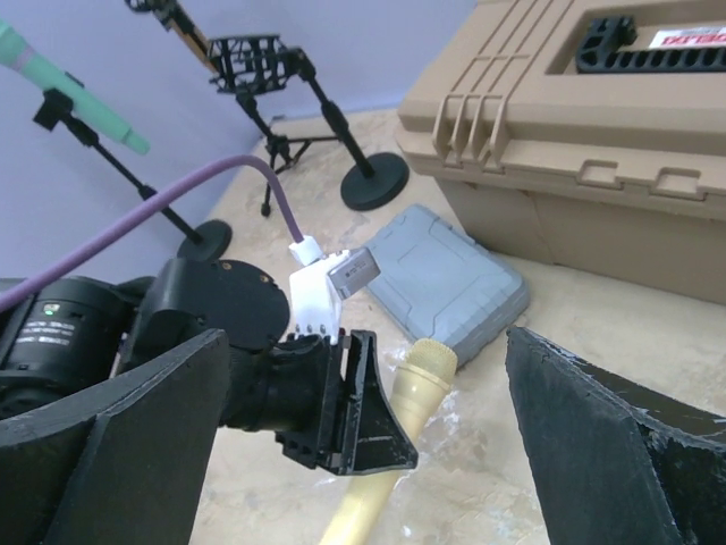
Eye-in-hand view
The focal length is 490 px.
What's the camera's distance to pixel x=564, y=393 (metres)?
roughly 0.105 metres
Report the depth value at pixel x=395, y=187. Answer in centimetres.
roughly 70.2 centimetres
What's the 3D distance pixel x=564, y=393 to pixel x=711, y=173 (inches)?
roughly 10.3 inches
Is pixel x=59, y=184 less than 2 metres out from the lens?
yep
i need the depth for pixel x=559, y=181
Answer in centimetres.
roughly 36.0 centimetres
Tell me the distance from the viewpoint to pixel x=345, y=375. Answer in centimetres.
roughly 35.2 centimetres
